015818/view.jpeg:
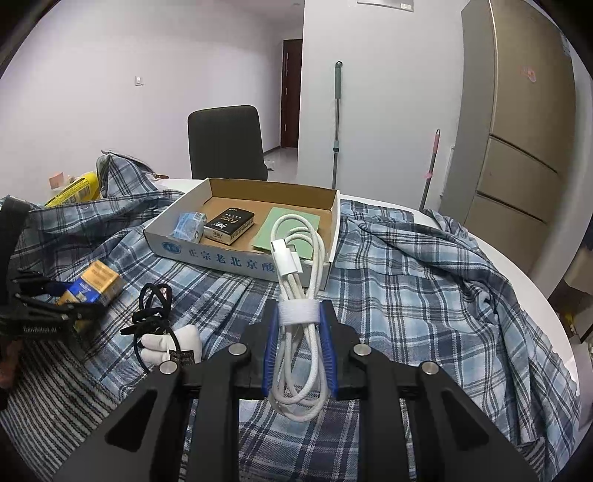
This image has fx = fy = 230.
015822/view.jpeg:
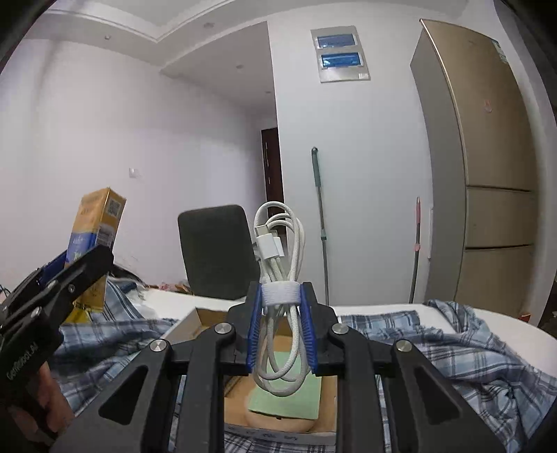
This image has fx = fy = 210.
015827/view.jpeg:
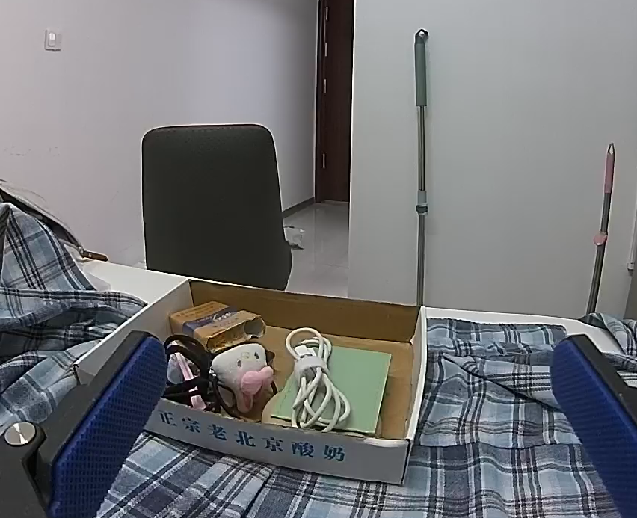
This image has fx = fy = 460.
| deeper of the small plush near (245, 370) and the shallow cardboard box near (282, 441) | small plush |
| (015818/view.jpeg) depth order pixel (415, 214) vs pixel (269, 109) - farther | pixel (269, 109) |
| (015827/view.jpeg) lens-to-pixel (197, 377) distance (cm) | 32.6 |
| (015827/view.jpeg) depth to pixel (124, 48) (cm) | 196.9 |
